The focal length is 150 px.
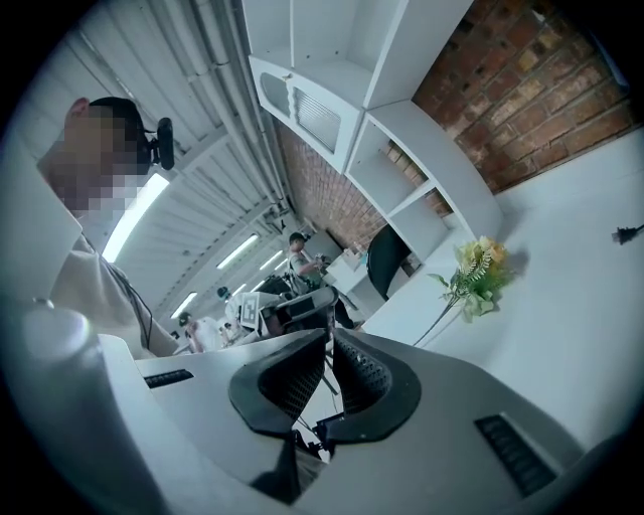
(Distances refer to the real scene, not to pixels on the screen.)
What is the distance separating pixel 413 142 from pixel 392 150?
0.40 m

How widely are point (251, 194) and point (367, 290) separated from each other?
2496 mm

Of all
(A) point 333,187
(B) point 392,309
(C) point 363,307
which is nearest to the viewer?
(B) point 392,309

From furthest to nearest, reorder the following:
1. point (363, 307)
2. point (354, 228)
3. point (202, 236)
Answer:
point (202, 236) → point (354, 228) → point (363, 307)

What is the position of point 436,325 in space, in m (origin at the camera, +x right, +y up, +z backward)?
(0.244, -0.159, -0.282)

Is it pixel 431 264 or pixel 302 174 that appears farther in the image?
pixel 302 174

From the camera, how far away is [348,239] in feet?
6.51

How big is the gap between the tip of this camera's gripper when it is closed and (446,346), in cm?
28.5

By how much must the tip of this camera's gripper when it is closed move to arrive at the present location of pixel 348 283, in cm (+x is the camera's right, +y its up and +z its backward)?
(19.5, -20.1, -123.2)

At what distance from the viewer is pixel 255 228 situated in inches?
125.71

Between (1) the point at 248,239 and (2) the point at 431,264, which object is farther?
(1) the point at 248,239

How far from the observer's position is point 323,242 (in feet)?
8.09

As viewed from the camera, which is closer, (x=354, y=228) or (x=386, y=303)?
(x=386, y=303)

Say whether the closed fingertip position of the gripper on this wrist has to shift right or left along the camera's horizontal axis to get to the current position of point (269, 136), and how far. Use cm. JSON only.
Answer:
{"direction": "left", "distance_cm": 63.1}

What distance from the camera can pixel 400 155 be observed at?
59.0 centimetres

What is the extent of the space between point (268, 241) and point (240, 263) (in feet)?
2.67

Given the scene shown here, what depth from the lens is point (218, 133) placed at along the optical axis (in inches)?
43.52

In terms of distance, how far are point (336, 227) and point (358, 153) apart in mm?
1597

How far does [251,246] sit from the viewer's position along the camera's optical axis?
3284mm

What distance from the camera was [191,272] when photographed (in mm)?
2522

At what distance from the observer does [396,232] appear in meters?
0.56

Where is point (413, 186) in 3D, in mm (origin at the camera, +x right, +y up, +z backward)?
(361, 290, -564)

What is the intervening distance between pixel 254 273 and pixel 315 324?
3453 mm

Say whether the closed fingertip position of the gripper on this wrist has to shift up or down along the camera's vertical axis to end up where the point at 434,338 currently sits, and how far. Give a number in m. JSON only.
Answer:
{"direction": "down", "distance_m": 0.123}

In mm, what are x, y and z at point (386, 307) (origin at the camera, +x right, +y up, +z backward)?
(216, -192, -519)

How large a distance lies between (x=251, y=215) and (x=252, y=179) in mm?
814

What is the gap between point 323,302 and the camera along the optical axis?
213mm
